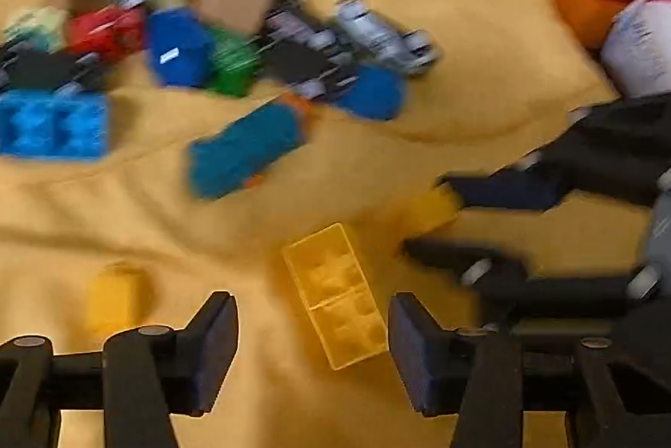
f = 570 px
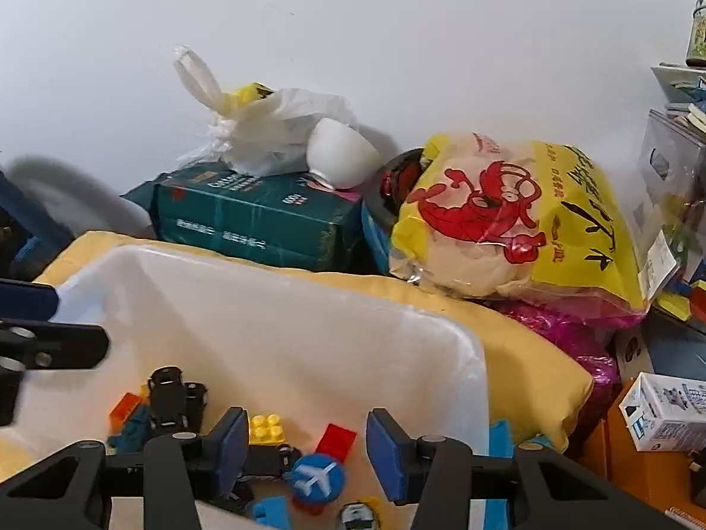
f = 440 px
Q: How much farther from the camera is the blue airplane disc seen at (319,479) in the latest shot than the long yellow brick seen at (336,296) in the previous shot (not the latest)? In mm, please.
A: 101mm
